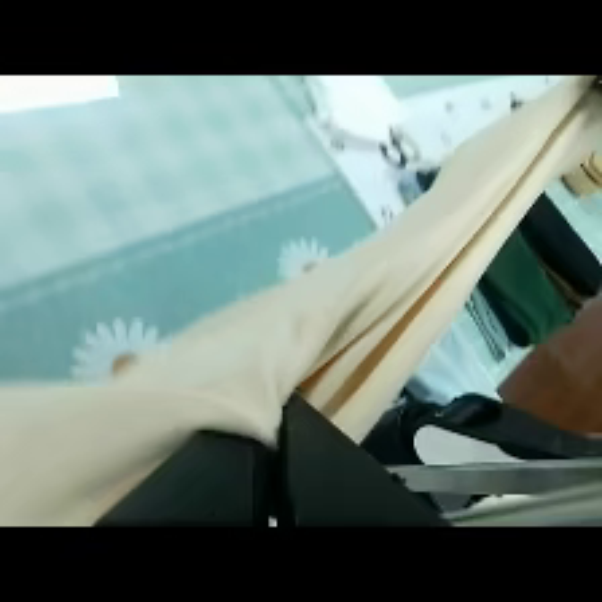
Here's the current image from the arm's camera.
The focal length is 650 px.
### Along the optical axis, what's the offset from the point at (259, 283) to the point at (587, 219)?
54.5 cm.

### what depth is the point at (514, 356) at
98.4 cm.

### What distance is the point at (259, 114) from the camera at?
94.3 cm.

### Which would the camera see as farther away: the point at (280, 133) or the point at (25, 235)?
The point at (280, 133).

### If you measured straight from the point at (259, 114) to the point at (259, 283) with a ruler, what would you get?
29.3 cm.

